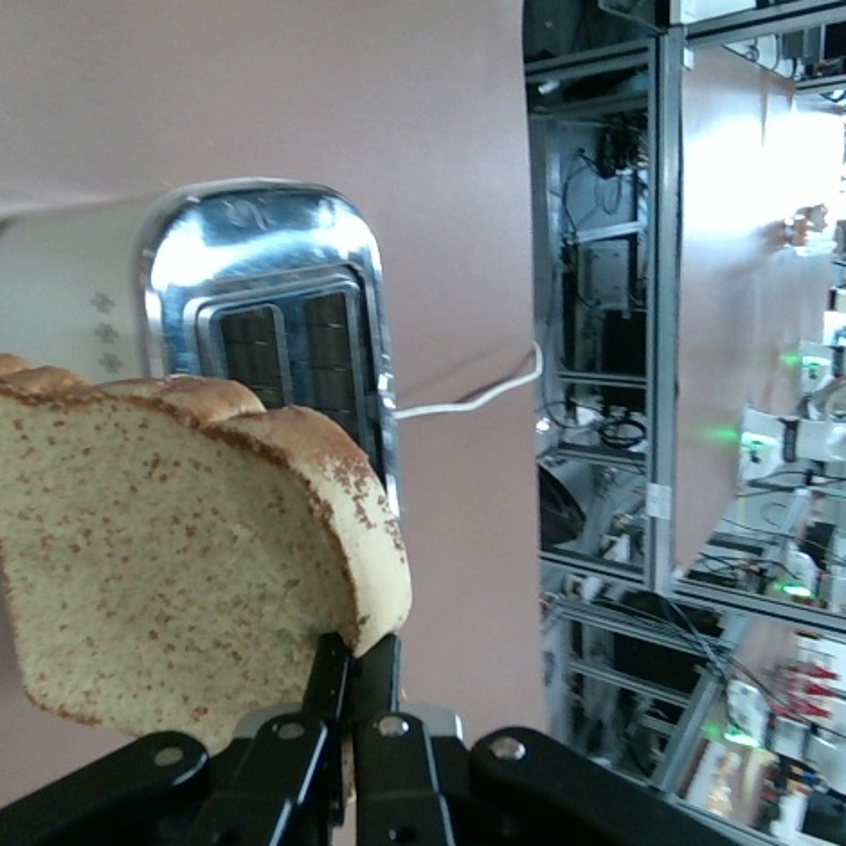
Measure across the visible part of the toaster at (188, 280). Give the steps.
Actual size ≈ 20.8 cm
Edges: (25, 217), (389, 358)
Apparent size = √((389 − 25)² + (358 − 217)²) = 390 px
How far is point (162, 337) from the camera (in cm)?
28.6
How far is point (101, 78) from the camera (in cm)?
43.3
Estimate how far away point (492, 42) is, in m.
0.772
